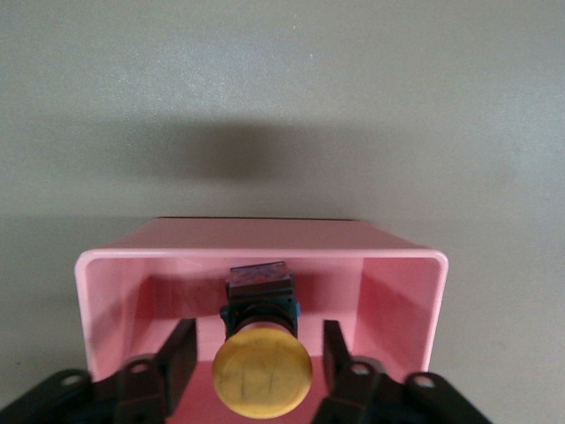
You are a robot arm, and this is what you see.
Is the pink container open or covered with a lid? Open
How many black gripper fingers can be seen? Two
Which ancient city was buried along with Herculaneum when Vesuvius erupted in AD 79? Pompeii
Identify the one closer to the camera: the pink bin at 402,291 or the yellow button at 261,374. yellow button
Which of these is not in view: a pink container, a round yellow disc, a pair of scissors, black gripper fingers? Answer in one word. Scissors
